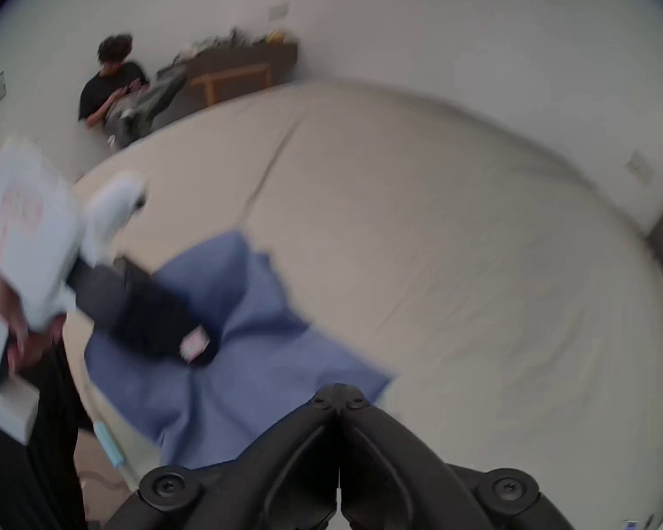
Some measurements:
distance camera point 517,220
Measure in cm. About 37 cm.
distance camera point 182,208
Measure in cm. About 36 cm.
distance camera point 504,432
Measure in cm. About 16 cm.
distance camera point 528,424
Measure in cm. About 16 cm.
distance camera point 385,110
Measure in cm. About 73 cm.
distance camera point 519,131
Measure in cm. About 82 cm.
